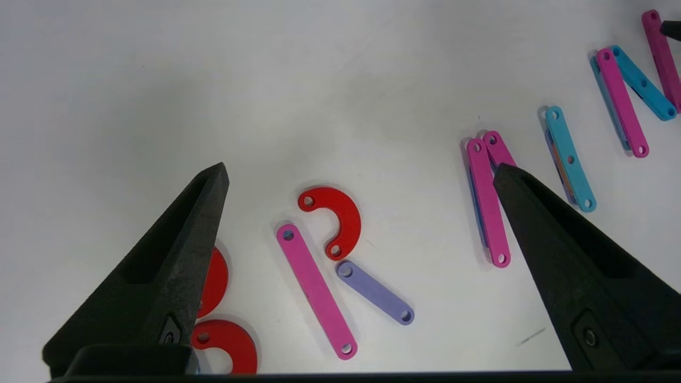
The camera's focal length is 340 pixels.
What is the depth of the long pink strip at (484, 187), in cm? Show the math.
Physical size ≈ 13.1 cm
Opposite edges: (474, 138), (502, 268)
Apparent size = √((502 − 474)² + (268 − 138)²) = 133 px
Distance = focal length × physical size ÷ apparent size = 340 × 13.1 ÷ 133 = 33.5 cm
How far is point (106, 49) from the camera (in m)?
0.28
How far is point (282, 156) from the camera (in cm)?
30.8
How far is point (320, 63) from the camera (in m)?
0.32
